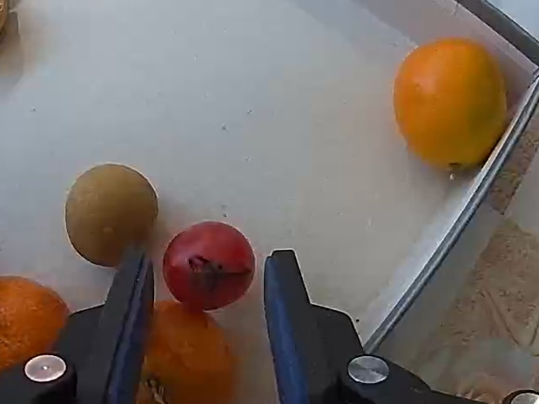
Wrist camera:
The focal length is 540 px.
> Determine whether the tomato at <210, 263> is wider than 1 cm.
Yes
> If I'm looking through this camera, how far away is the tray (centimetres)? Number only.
18.1
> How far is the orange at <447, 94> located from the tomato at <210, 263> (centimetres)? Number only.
7.6
